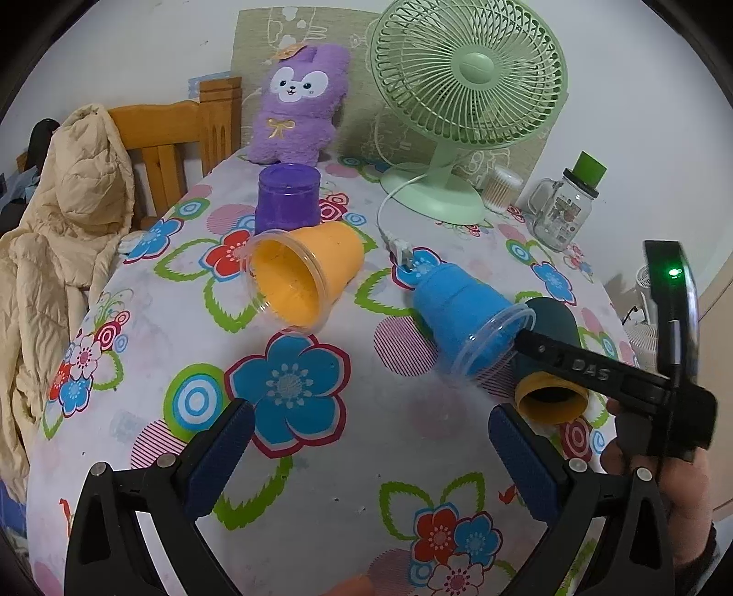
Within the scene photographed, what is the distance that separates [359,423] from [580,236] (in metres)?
0.696

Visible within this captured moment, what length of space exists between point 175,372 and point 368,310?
0.164 metres

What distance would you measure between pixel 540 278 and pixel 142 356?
0.458m

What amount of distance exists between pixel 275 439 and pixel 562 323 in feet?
0.805

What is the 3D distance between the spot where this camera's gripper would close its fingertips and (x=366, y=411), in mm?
60

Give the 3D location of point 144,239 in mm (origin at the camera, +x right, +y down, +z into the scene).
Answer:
(-257, -92, 235)

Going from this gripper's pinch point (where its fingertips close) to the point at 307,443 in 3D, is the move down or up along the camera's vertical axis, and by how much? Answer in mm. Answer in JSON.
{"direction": "down", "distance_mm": 43}

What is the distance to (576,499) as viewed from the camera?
49 mm

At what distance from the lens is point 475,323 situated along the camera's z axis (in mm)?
167

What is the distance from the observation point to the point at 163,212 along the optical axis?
49.3 cm

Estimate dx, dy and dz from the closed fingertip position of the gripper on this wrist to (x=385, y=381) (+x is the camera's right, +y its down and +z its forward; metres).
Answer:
(0.012, 0.010, 0.070)

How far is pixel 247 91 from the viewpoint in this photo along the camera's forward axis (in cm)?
34.3

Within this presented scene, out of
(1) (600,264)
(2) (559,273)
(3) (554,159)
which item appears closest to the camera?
(2) (559,273)

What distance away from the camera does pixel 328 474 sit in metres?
0.153

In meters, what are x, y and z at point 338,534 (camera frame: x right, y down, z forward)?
(-0.018, 0.126, 0.130)

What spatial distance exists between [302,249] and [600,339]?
15.55 inches

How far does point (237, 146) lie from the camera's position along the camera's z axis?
0.410 meters

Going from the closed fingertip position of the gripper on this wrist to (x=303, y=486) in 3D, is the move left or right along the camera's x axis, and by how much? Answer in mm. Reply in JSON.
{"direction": "left", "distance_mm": 40}

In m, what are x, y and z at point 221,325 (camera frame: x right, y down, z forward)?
(-0.115, 0.004, 0.199)

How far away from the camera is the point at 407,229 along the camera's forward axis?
33.2cm

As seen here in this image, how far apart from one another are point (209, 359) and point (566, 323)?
0.296 m

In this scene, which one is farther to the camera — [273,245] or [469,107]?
[469,107]

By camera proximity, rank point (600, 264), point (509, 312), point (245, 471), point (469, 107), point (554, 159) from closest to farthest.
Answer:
point (245, 471) < point (509, 312) < point (469, 107) < point (554, 159) < point (600, 264)

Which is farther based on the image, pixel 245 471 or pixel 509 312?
pixel 509 312

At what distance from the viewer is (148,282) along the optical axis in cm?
20.4

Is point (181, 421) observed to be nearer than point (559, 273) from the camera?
Yes

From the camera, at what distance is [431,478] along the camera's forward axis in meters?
0.162
